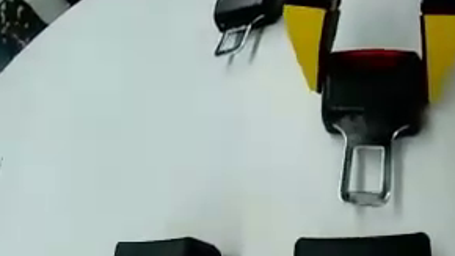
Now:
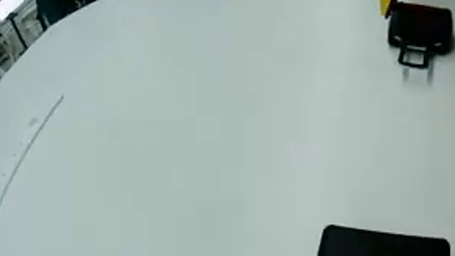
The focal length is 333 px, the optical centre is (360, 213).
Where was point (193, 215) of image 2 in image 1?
[78, 242]
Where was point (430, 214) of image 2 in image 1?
[224, 205]
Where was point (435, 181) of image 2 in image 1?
[232, 171]
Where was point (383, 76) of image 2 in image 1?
[209, 72]
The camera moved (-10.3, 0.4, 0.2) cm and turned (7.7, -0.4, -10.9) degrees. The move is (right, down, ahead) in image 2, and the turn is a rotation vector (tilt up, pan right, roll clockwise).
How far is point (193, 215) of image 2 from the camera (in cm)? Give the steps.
In image 1: (78, 242)
Lens distortion: too large to triangulate
Depth: about 16.2 cm
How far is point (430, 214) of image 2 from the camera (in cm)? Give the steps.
In image 1: (224, 205)
Lens distortion: too large to triangulate
Depth: about 15.8 cm
